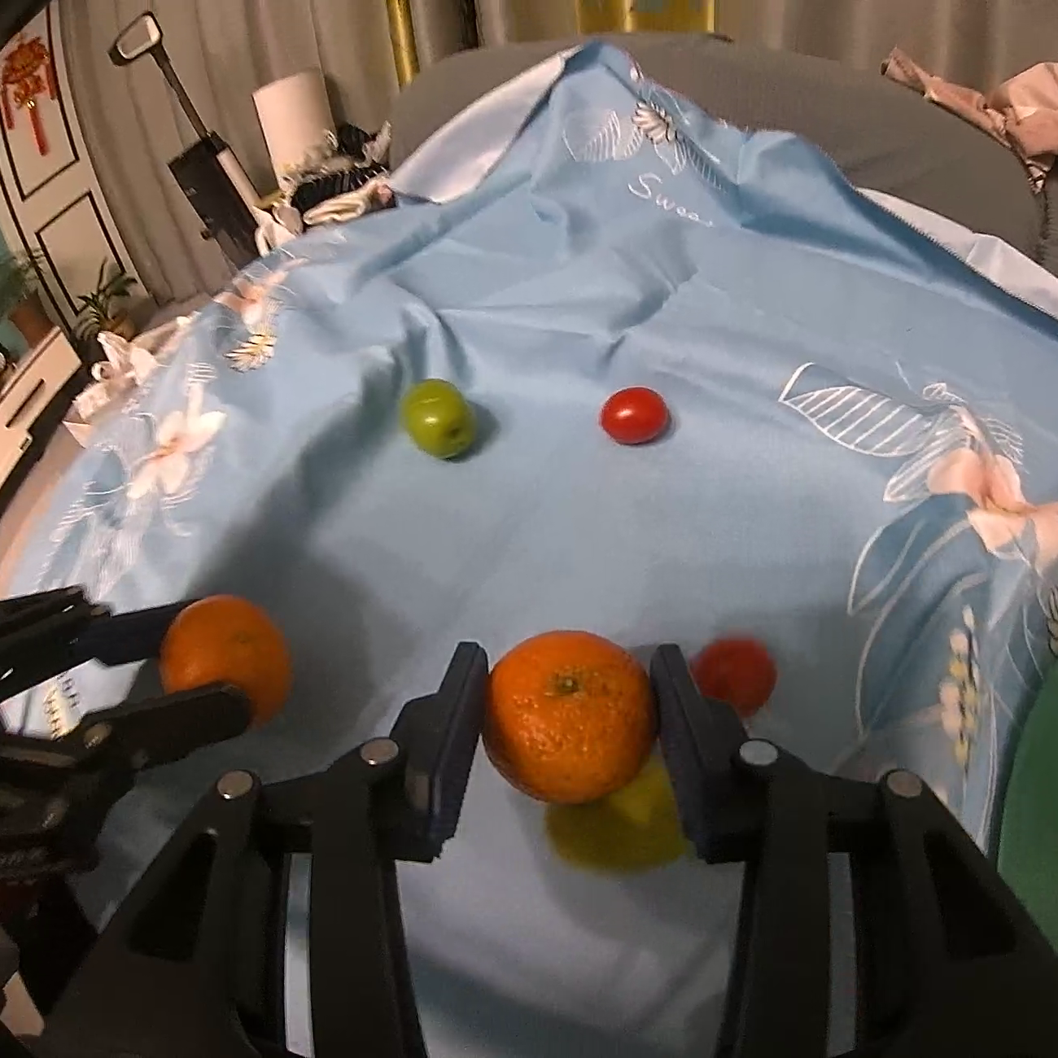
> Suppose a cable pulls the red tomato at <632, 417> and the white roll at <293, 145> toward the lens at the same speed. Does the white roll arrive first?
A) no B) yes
A
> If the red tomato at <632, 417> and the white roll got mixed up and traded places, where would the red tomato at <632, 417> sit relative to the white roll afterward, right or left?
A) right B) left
B
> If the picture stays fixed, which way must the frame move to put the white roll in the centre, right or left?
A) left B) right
A
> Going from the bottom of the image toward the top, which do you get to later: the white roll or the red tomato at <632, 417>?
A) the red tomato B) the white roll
B
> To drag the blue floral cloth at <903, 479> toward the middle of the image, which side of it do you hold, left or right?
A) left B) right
A
